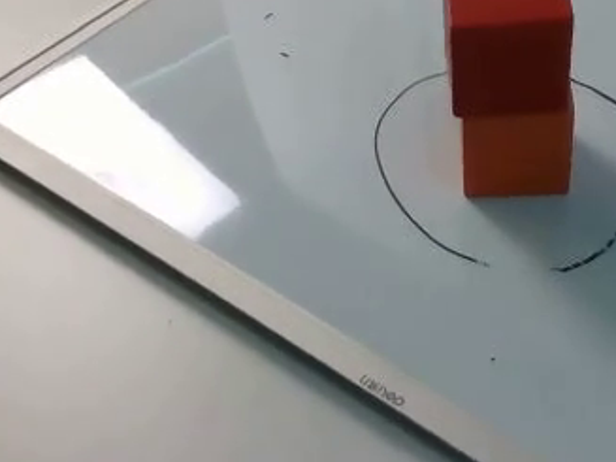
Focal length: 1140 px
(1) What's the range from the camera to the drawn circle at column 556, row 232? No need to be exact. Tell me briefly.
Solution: That's 0.52 m.
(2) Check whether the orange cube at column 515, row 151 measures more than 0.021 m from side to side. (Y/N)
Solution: Y.
